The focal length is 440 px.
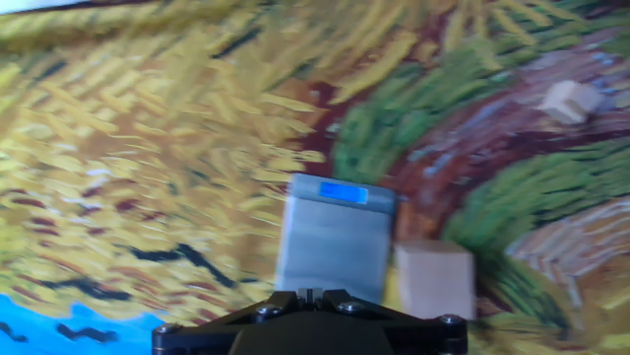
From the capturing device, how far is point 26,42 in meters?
0.45

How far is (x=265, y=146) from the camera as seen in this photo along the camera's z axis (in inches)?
17.72

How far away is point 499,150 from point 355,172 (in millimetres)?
143

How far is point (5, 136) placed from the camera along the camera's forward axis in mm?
462

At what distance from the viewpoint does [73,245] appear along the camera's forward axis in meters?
0.46

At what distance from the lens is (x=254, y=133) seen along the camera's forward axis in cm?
45.0

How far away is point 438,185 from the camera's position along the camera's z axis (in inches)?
17.50

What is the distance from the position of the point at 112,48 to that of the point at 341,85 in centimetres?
23.4

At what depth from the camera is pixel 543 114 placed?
0.44 metres

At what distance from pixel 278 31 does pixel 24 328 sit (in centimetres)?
40.8

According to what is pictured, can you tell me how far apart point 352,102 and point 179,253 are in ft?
0.77

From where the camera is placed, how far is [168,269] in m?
0.46

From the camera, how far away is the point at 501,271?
0.45 metres

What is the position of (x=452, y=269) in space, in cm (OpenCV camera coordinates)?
(11.8, 8.4, 39.0)

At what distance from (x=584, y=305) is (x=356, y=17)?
0.36 metres

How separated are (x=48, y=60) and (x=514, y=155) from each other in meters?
0.48

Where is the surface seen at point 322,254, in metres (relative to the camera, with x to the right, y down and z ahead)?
(0.004, 0.081, 0.439)

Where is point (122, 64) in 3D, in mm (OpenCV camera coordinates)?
(-198, -110, 453)
